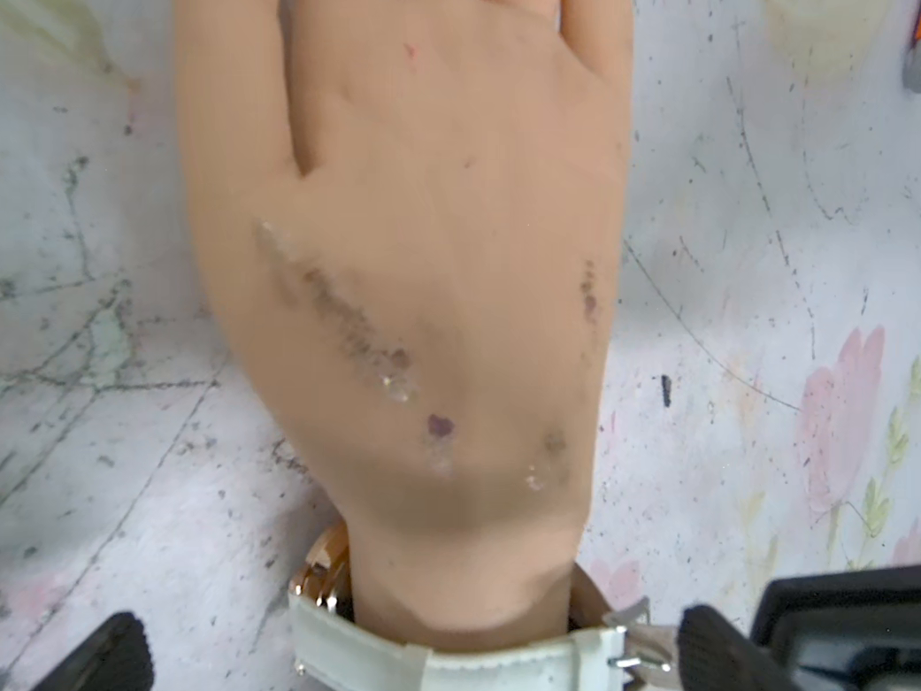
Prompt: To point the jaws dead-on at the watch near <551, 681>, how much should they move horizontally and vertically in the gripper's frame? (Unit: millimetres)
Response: right 27, down 25

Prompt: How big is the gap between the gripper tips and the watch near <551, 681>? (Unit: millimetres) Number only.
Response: 38

